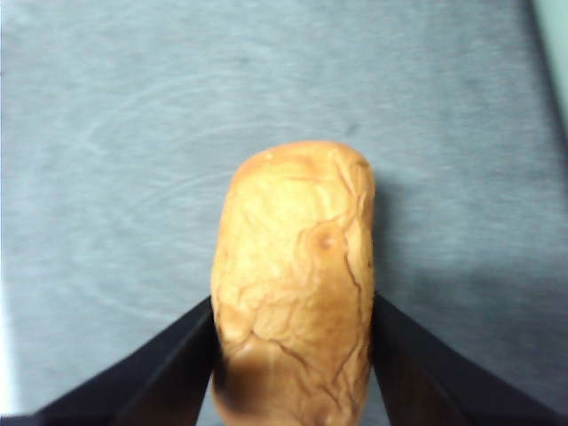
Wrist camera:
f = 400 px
- Can you tell how far the surface at (542, 248) is from the camera?
- It's about 14.6cm away.
- Tell me the distance between the surface at (542, 248) and the surface at (189, 27).
- approx 15.6cm
- Could you estimate how far the surface at (189, 27) is from the camera?
- Depth: 15.5cm.
- what depth is the surface at (305, 200) at
- 9.9cm.
- The surface at (16, 323) is how far from the camera?
- Roughly 14.5cm from the viewpoint.
- Which of these is closer to the viewer: the surface at (3, 152) or the surface at (266, 305)?
- The surface at (266, 305).
- Tell me the distance from the viewpoint to the surface at (14, 97).
- 15.3cm, roughly.
